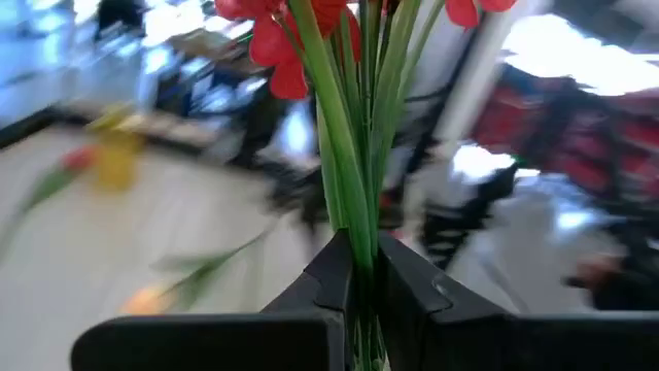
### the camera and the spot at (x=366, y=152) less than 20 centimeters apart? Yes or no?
yes

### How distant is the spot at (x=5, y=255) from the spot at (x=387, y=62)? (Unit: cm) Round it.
48

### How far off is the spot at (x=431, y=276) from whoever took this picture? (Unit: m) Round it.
0.07

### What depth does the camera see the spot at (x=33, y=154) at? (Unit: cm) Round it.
53

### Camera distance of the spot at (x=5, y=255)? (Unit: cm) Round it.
37

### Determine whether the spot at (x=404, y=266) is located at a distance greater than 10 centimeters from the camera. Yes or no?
no

